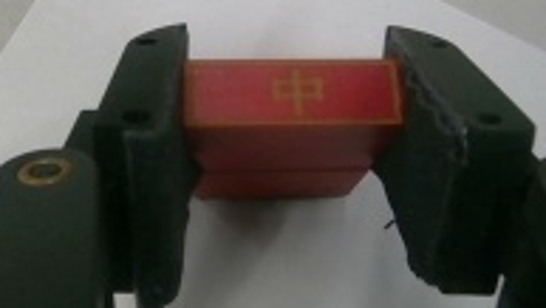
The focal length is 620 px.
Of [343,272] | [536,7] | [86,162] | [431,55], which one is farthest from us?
[536,7]

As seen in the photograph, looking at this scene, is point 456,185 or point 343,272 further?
point 343,272

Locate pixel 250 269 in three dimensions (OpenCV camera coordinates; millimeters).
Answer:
(-5, 23, 124)

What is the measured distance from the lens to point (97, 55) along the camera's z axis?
5.21 inches

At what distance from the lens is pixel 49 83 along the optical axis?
130mm

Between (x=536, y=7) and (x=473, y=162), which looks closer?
(x=473, y=162)

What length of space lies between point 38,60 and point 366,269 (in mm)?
83

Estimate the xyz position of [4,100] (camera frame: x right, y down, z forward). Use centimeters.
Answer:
(-5.7, -1.1, 12.8)

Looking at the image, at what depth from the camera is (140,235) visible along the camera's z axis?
0.274ft

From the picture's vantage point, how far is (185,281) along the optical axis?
12.2 centimetres

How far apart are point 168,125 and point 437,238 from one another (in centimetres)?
4.1

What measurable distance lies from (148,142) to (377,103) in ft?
0.132

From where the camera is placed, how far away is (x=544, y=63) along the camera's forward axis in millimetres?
143

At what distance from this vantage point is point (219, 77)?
0.321 feet

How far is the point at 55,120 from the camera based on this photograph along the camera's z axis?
0.128m

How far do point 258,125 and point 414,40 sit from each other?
31mm

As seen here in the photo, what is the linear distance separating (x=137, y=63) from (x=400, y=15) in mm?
71

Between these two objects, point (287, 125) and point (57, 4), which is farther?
point (57, 4)

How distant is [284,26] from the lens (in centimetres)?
13.9

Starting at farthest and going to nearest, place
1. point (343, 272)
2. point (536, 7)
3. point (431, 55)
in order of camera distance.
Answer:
1. point (536, 7)
2. point (343, 272)
3. point (431, 55)

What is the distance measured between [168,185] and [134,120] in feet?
0.033

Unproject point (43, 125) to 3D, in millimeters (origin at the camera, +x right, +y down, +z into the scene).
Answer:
(-48, -6, 127)

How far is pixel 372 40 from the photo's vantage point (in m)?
0.140
